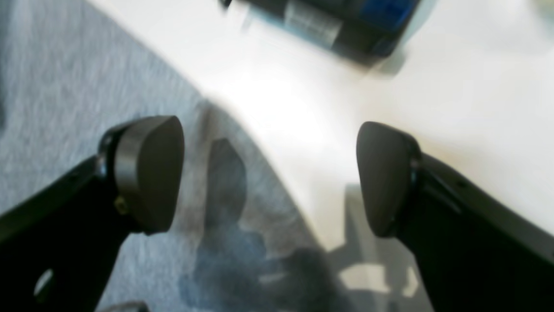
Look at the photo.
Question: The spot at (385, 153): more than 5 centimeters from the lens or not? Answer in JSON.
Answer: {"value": true}

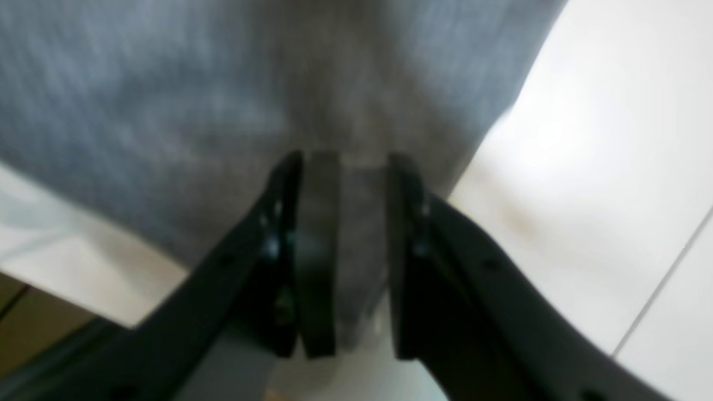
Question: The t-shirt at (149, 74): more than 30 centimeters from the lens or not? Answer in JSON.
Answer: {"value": false}

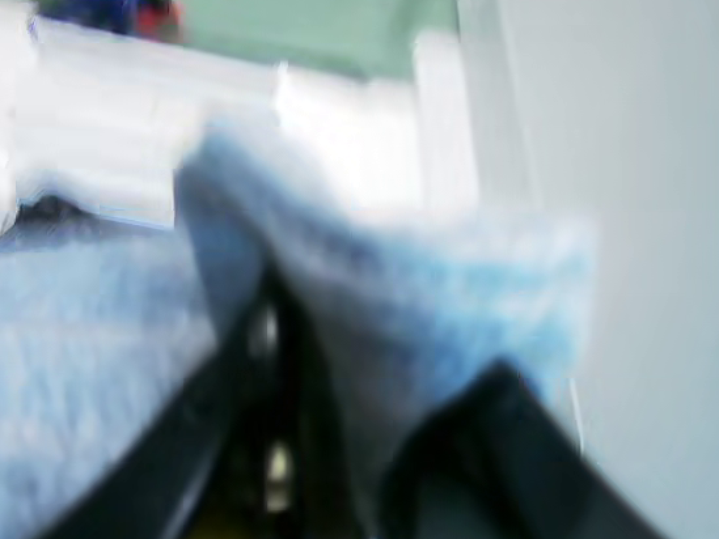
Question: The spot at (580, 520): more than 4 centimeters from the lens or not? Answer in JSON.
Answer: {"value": true}

